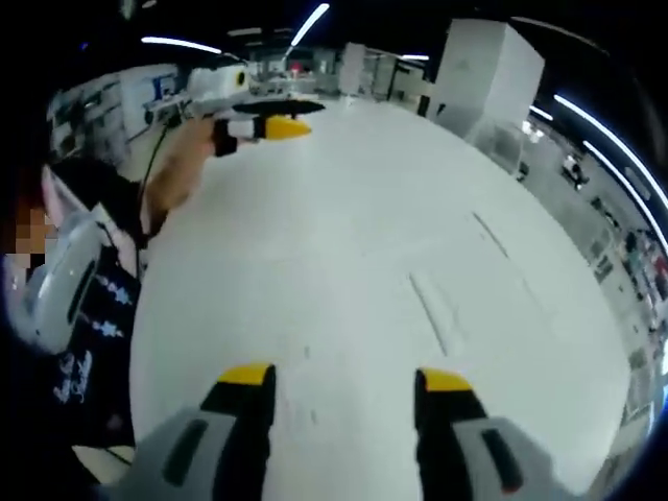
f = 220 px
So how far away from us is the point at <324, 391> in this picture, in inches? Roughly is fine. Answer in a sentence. It's 6 inches away.
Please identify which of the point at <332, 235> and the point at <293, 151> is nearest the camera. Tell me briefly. the point at <332, 235>
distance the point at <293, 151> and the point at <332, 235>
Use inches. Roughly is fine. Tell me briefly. Looks like 14 inches.
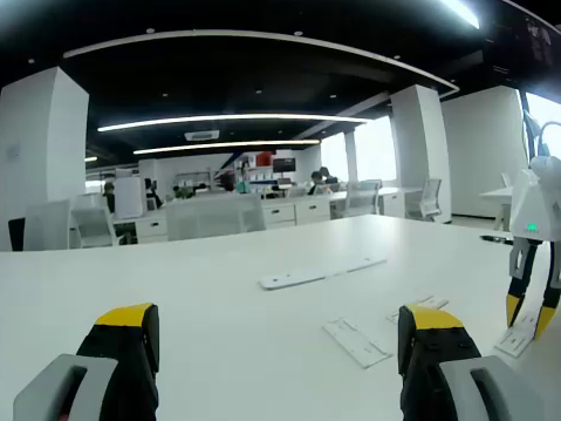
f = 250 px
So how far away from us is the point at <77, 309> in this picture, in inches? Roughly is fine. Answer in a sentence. It's 16 inches away.
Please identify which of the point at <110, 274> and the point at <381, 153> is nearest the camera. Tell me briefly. the point at <110, 274>
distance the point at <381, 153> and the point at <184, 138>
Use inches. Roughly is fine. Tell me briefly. Looks like 177 inches.
